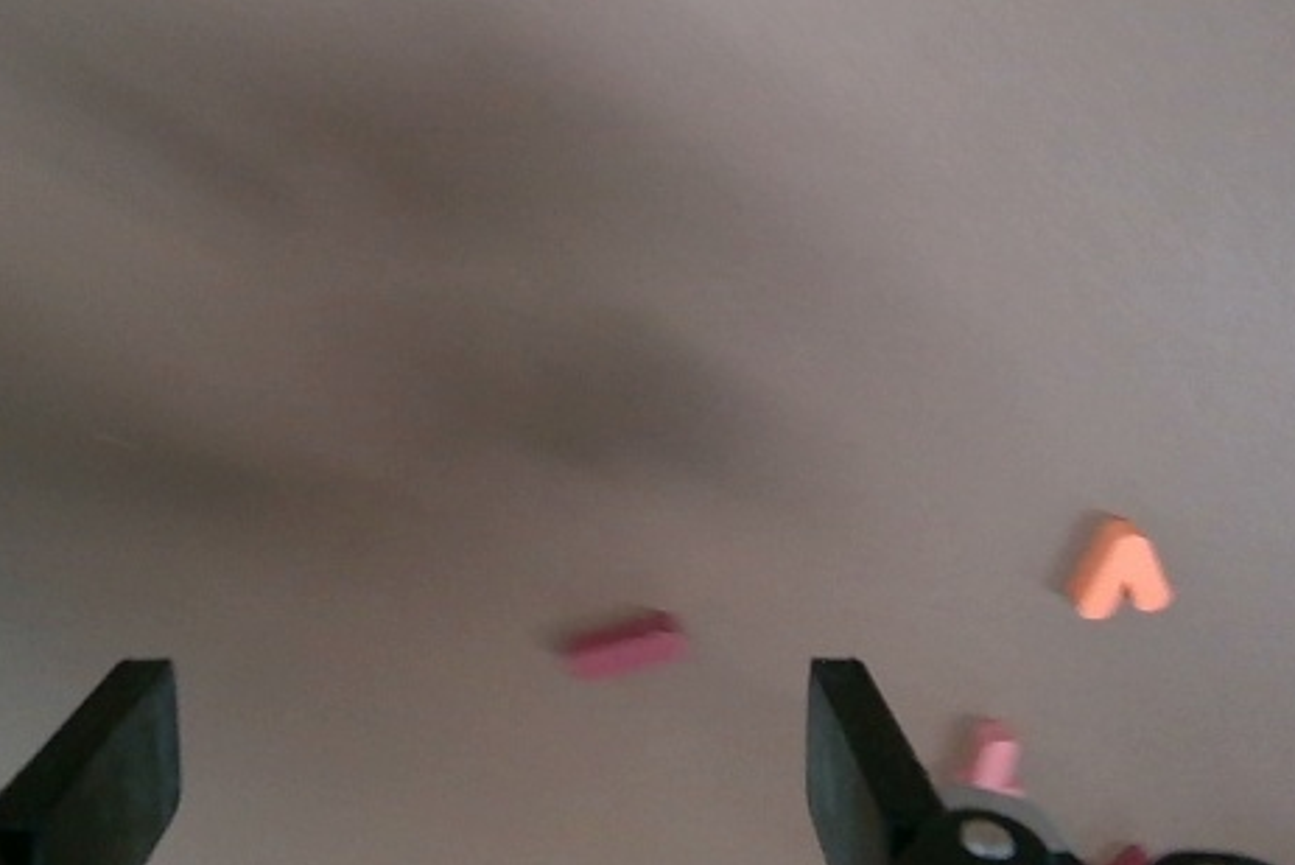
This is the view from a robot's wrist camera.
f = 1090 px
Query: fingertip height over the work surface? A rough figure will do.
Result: Approximately 85 millimetres.
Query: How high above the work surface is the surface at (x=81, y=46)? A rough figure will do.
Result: Approximately 0 millimetres.
